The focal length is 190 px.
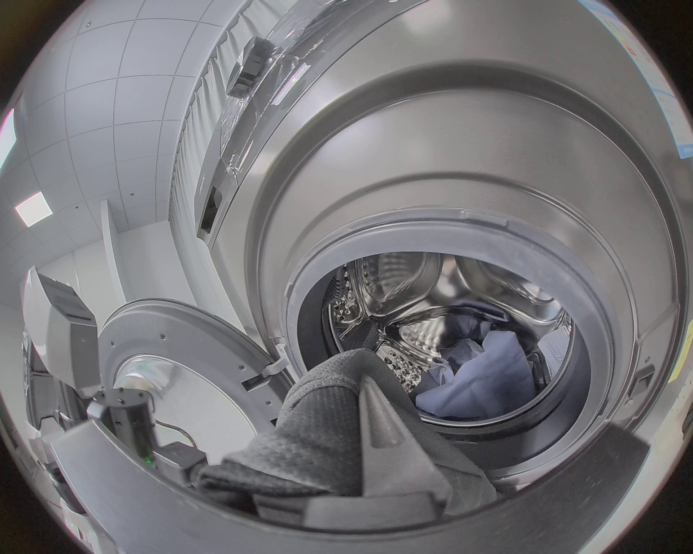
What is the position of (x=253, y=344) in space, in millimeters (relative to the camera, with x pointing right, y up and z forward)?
(-137, -101, 249)

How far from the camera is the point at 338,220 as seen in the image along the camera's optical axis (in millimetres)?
124

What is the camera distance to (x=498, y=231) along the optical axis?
0.226 ft

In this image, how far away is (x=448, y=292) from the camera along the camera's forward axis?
0.36 meters

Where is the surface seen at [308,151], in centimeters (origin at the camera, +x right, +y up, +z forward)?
(-2.6, 8.5, 11.1)

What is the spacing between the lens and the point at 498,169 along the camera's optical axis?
0.06 m

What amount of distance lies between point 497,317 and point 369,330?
11.86 inches

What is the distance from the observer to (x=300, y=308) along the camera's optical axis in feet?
0.59

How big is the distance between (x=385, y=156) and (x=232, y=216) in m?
0.18

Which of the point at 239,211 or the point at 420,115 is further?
the point at 239,211

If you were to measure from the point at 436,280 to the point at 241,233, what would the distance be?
0.35 metres

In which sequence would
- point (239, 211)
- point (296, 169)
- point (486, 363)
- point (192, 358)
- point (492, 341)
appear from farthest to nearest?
point (492, 341), point (486, 363), point (192, 358), point (239, 211), point (296, 169)

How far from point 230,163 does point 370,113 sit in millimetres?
149

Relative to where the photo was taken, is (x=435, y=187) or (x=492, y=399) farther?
(x=492, y=399)

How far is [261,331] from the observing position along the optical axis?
268 mm

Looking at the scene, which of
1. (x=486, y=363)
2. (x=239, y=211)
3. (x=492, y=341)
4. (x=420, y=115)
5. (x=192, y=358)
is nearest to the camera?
(x=420, y=115)

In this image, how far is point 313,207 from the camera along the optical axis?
0.13m

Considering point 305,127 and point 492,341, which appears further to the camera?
point 492,341

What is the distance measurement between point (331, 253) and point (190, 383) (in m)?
0.29

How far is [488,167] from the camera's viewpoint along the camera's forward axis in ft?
0.21

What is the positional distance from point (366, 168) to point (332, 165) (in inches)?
0.95

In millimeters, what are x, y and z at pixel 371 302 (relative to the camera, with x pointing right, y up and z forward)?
(67, -72, 522)

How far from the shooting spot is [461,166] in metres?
0.07
